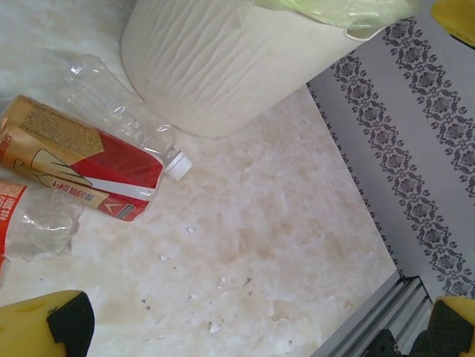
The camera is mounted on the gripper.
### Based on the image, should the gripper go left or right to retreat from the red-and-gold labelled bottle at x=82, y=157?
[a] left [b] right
b

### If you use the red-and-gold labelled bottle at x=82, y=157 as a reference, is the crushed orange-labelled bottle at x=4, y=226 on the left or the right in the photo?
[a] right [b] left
b

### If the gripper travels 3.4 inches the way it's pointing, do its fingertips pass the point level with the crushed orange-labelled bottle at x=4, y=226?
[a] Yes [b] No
b

